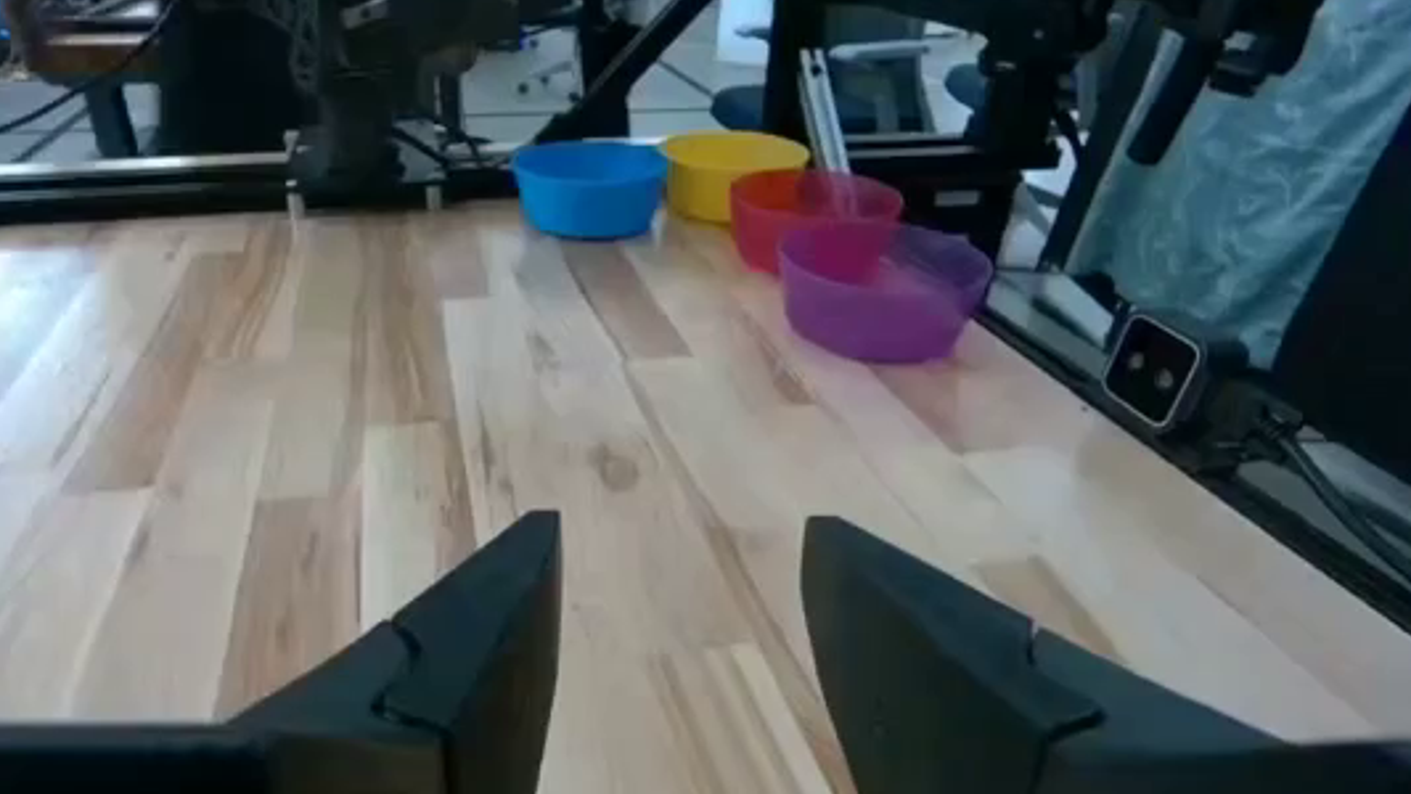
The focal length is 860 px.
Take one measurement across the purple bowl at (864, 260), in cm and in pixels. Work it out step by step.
Real span: about 10.6 cm
Opposite edges: (784, 292), (983, 292)
Span in the image = 983 - 784 = 199 px
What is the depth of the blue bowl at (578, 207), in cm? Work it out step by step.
Real span: about 10.6 cm
Opposite edges: (520, 191), (660, 191)
Span in the image = 660 - 520 = 140 px
Depth = focal length * real span / span in the image = 860 * 10.6 / 140 = 65.1 cm
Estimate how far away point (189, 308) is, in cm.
53.1
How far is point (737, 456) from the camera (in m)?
0.40
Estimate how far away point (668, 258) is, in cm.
61.3
